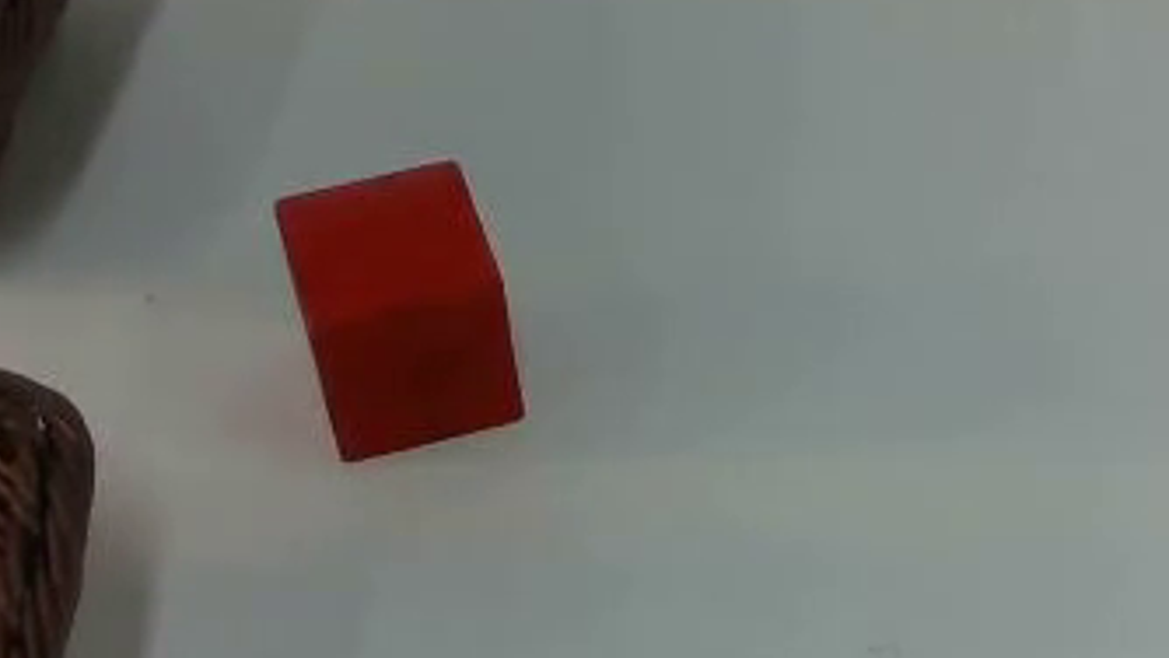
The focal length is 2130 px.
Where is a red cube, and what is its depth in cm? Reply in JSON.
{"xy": [400, 309], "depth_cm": 51.4}
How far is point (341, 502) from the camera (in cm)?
53.8
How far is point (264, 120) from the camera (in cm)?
64.1
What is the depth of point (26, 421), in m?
0.465
